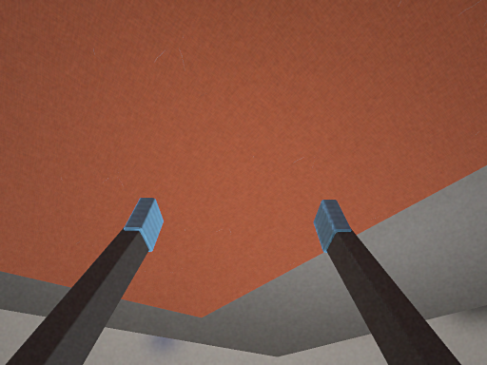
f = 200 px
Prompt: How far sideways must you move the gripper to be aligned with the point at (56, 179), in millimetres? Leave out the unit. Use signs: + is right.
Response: -337

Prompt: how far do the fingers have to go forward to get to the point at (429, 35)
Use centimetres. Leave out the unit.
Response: 21.7

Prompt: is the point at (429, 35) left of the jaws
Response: no

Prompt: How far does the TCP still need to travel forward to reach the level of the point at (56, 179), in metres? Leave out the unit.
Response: 0.216

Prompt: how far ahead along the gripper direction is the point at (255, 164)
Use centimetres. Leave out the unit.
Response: 21.6

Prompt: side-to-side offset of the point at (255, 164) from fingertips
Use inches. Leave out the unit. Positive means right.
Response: 1.0

